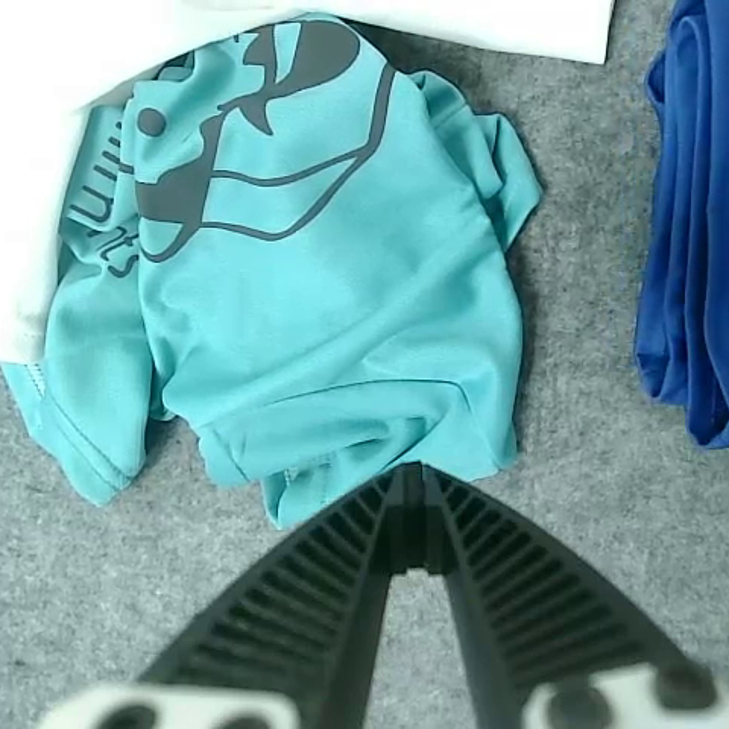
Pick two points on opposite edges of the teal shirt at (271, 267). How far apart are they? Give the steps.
Real span ≈ 16.7 cm
Edges: (63, 248), (512, 291)
Span in the image = √((512 − 63)² + (291 − 248)²) = 451 px
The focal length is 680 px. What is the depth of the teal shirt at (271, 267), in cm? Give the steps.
Depth = focal length × real span / span in the image = 680 × 16.7 / 451 = 25.2 cm
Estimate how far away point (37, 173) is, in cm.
24.3
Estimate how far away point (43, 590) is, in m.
0.307
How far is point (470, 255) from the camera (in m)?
0.243
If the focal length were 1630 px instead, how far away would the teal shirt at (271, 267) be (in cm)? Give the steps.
Depth = focal length × real span / span in the image = 1630 × 16.7 / 451 = 60.4 cm
